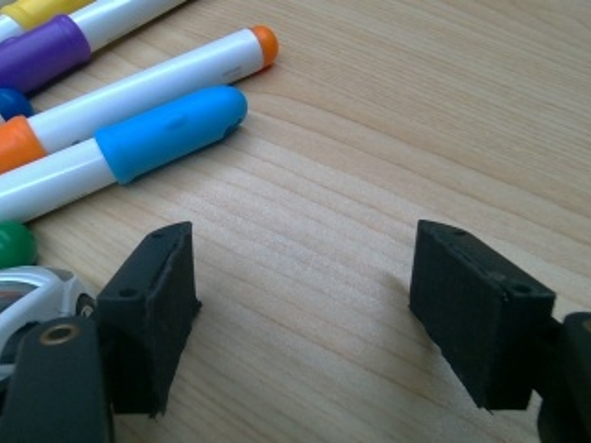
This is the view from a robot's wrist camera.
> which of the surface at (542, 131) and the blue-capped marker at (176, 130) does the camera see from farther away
surface at (542, 131)
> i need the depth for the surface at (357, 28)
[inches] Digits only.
7
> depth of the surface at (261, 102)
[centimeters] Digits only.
15
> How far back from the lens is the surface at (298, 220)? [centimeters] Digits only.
12
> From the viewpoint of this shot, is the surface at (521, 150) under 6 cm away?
nope
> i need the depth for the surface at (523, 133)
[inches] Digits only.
6
